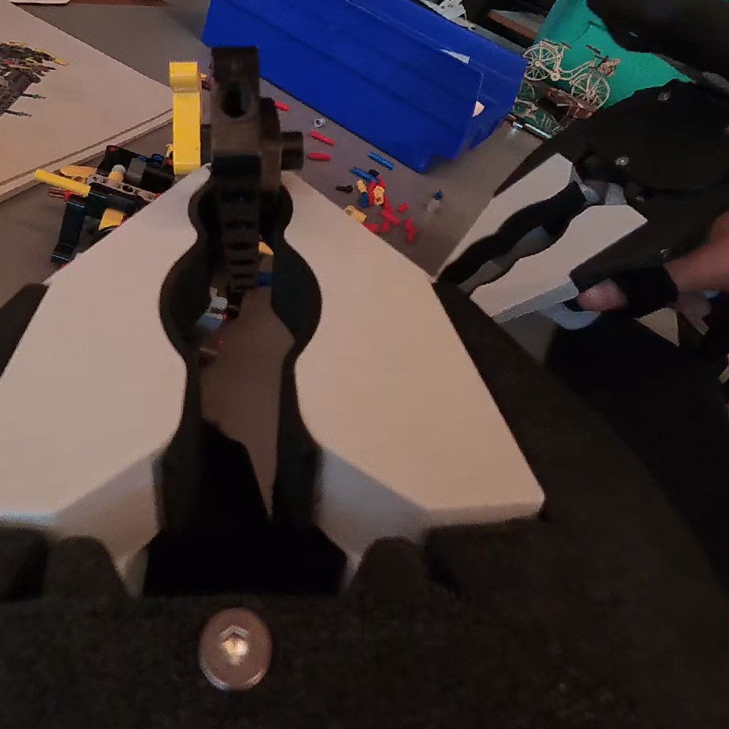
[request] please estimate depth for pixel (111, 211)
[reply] 23.8 centimeters
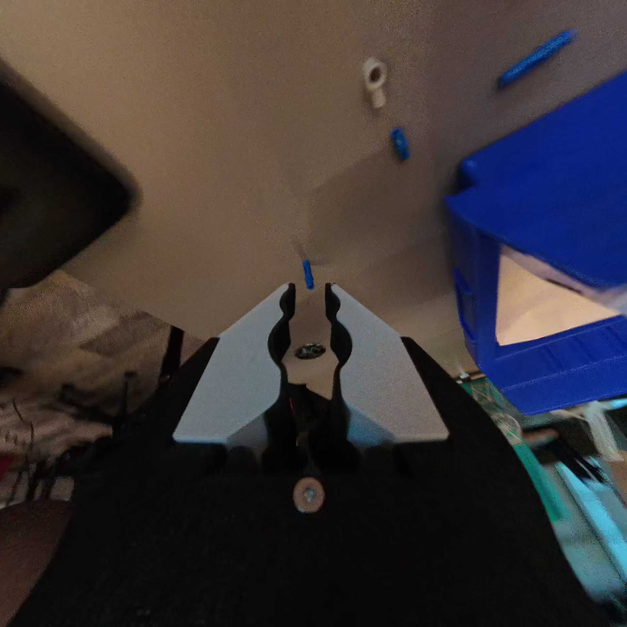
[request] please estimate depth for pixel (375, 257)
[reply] 19.3 centimeters
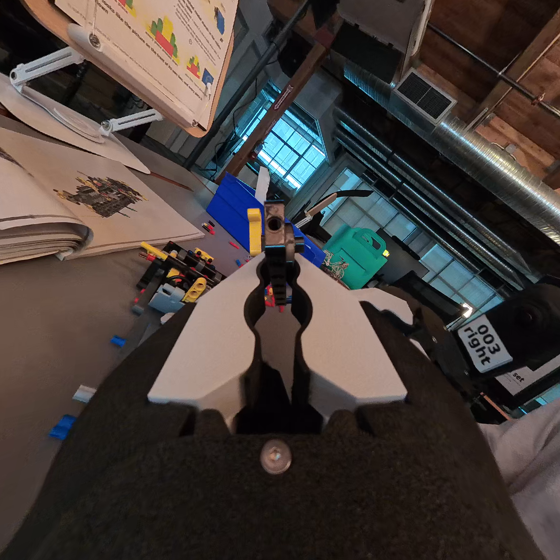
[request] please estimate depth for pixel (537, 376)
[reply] 56.4 centimeters
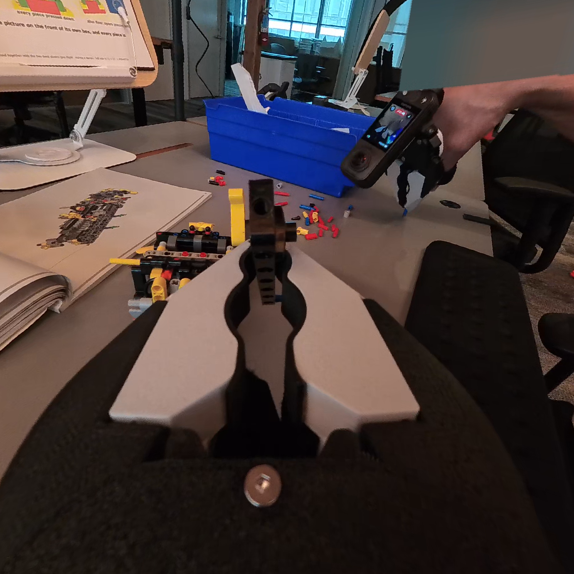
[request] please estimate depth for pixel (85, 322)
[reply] 23.4 centimeters
